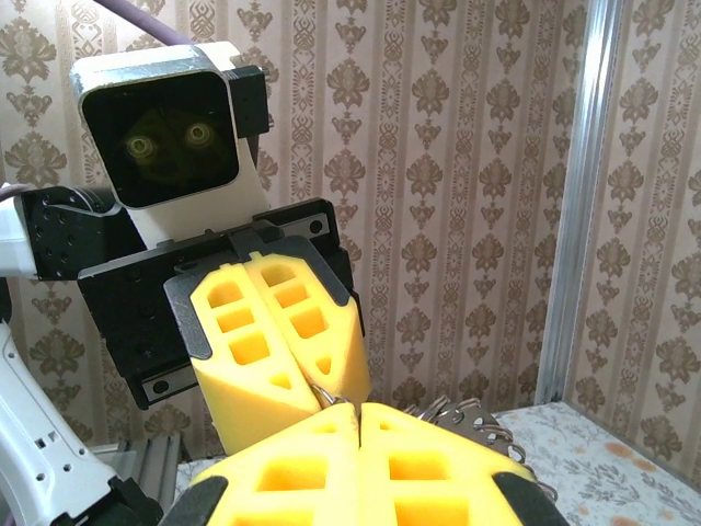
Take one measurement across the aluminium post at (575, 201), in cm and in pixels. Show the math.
True span ≈ 5.4 cm
Endpoints: (562, 200), (592, 204)
Span in the image = sqrt((592 - 562)^2 + (204 - 200)^2) = 30 px
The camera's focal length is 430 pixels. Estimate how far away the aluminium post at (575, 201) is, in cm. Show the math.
Distance = focal length * true span / span in the image = 430 * 5.4 / 30 = 77.4 cm
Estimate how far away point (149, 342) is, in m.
0.160
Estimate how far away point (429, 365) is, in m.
0.811
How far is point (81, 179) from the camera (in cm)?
57.3
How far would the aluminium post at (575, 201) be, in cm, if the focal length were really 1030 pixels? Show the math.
Distance = focal length * true span / span in the image = 1030 * 5.4 / 30 = 185.4 cm
